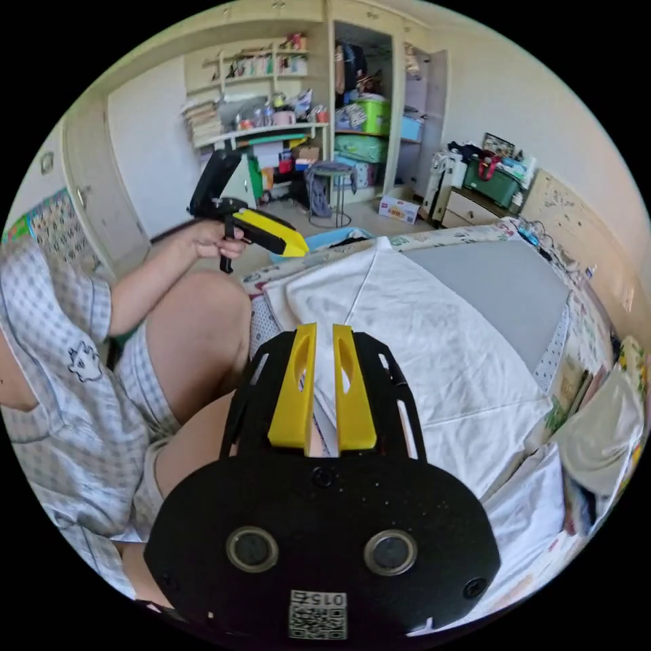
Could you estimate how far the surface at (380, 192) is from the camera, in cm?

Somewhere near 219.8cm.

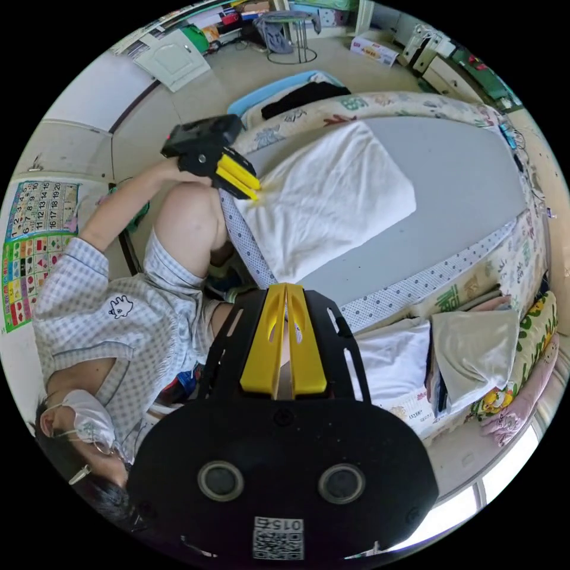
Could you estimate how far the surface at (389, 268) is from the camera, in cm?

Somewhere near 43.4cm.

